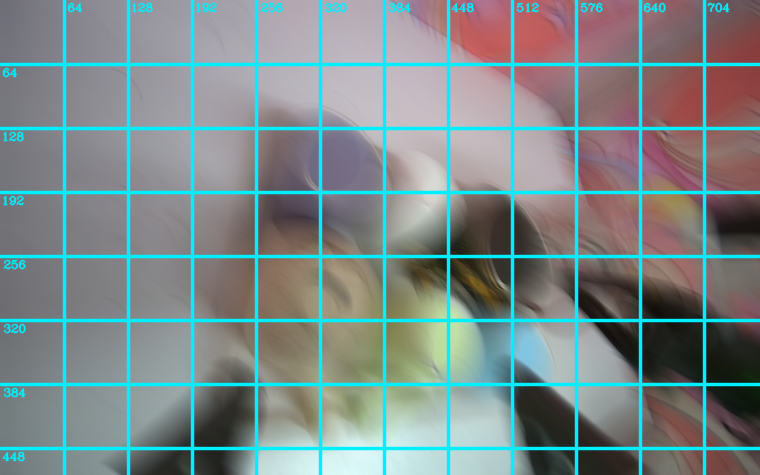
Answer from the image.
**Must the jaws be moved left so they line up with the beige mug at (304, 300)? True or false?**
true

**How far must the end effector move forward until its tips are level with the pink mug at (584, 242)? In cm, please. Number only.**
18.1

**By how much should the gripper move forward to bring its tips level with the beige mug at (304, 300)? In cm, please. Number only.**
6.7

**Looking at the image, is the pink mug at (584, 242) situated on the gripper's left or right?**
right

